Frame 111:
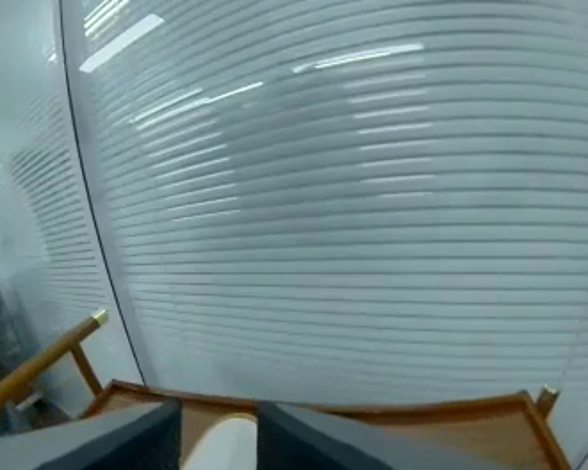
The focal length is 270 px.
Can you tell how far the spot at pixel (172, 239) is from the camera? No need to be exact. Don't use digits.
Forty-nine centimetres.
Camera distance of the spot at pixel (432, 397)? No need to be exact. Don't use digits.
Forty-two centimetres.
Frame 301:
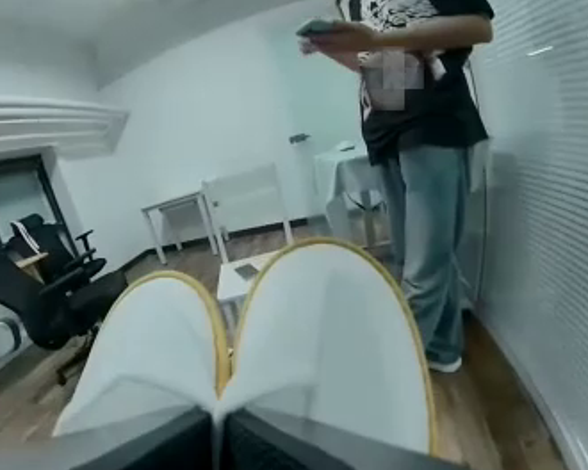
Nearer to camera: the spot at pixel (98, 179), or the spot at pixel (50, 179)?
The spot at pixel (50, 179).
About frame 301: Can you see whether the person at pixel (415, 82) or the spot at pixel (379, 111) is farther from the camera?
The spot at pixel (379, 111).
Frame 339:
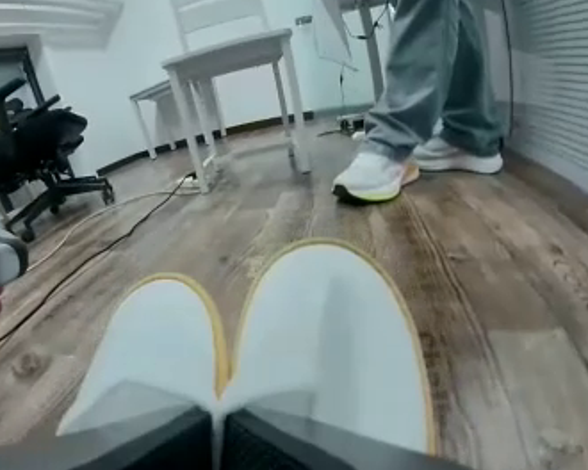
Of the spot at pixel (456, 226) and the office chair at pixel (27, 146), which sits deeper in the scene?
The office chair at pixel (27, 146).
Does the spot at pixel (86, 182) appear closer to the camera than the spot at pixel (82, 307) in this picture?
No.
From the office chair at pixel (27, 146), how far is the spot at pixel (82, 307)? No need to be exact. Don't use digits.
One hundred one centimetres.
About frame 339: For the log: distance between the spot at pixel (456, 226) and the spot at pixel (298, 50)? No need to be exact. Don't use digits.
Two hundred seventy-four centimetres.
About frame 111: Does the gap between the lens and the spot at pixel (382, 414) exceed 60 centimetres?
No.
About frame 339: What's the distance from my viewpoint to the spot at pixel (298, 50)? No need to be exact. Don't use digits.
Two hundred fifty centimetres.
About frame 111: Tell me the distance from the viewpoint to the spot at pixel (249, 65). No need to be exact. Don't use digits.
Thirty-nine centimetres.
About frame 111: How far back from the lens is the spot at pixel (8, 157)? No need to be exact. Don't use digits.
Fifty-eight centimetres.
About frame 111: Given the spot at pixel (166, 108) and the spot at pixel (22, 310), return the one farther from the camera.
The spot at pixel (22, 310).
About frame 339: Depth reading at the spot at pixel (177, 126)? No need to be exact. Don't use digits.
Three hundred six centimetres.
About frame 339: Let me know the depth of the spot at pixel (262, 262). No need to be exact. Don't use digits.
Forty centimetres.
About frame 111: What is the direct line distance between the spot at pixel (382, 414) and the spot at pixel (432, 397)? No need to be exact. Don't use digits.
Nineteen centimetres.
